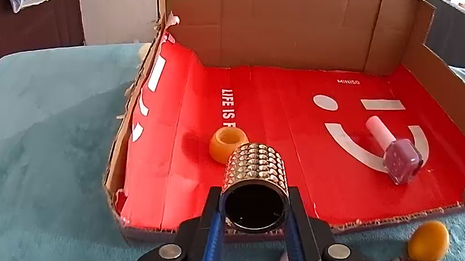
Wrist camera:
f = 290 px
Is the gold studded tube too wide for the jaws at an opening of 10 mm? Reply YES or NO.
YES
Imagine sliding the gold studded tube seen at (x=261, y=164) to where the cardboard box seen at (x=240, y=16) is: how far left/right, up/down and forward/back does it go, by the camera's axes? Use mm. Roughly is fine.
left by 18 mm; up by 149 mm; forward by 238 mm
